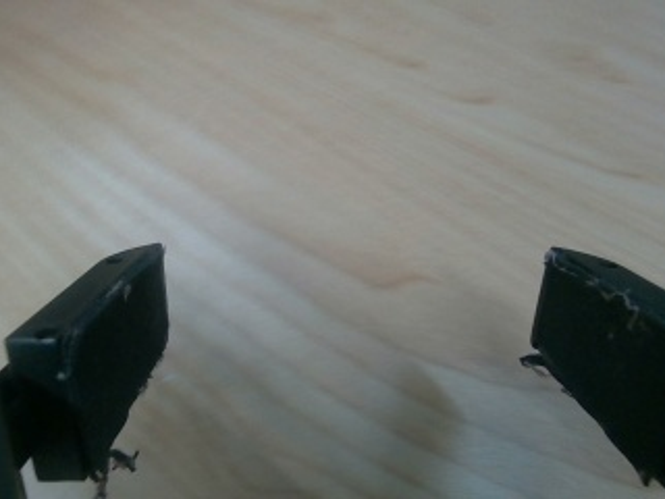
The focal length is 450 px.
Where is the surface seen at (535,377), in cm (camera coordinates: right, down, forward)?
(5.6, 3.5, 12.8)

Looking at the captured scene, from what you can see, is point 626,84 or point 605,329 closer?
point 605,329

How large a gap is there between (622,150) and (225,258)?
16.7 centimetres

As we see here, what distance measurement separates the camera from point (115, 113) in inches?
6.07

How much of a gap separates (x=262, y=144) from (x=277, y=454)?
10.1 cm

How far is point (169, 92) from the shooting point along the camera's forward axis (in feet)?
0.540

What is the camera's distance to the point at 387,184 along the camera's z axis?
0.159m

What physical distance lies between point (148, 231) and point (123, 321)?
0.211 feet

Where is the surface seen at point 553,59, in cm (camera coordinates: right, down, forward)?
(10.5, -9.1, 22.1)

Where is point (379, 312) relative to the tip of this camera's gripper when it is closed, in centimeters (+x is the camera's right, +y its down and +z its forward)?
(1.1, 1.2, 1.8)

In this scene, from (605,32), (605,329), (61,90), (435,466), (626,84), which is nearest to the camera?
(605,329)

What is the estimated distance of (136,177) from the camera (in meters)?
0.141

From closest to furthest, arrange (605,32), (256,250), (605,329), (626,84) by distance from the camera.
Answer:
1. (605,329)
2. (256,250)
3. (626,84)
4. (605,32)

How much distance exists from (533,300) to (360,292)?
5.4 centimetres

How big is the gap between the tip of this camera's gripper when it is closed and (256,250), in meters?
0.033

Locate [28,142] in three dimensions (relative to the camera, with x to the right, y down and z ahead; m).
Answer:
(-0.099, -0.035, 0.141)

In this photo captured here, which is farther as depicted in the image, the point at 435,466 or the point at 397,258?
the point at 397,258

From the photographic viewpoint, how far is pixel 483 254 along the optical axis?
149mm

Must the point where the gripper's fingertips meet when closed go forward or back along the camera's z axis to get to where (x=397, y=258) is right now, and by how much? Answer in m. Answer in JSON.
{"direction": "forward", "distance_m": 0.029}

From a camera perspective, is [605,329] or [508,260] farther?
[508,260]

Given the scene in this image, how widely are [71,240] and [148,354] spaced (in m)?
0.062

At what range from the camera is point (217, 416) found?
0.351 feet

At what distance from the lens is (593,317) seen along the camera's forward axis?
8.0 cm

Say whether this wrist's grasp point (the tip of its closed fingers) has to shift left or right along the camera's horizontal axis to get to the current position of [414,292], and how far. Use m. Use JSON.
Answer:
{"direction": "right", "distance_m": 0.022}

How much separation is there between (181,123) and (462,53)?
134mm

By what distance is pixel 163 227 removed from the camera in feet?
0.435

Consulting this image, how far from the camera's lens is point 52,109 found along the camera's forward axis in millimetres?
150
